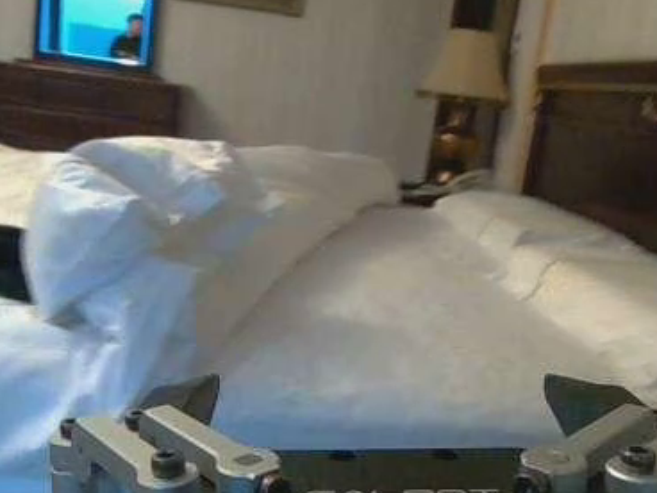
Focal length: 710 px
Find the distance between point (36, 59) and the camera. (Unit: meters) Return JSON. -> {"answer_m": 4.058}
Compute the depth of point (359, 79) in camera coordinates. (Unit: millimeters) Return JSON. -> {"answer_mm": 4358}
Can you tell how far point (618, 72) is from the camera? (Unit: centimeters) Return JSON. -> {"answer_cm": 216.3}
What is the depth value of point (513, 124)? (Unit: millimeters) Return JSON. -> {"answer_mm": 3115}
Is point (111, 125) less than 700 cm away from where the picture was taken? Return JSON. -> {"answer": true}
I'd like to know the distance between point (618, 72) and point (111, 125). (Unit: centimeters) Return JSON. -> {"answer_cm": 264.3}
